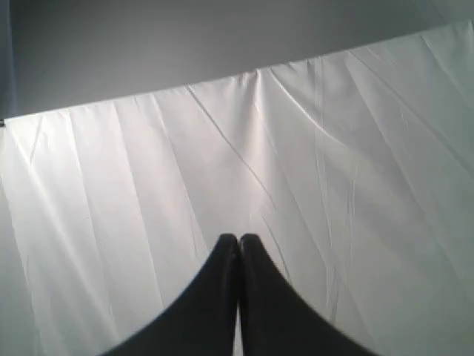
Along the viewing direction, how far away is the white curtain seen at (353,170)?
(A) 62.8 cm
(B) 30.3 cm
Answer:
(A)
